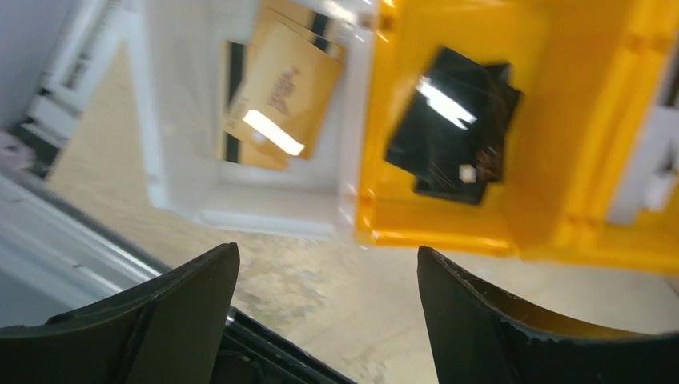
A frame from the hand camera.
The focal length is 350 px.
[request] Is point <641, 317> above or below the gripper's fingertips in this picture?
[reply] below
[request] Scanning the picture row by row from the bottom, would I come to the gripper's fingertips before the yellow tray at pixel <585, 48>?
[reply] yes
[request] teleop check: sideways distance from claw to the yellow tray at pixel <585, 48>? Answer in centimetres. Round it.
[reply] right 13 centimetres
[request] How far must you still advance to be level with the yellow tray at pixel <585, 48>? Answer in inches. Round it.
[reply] 4 inches
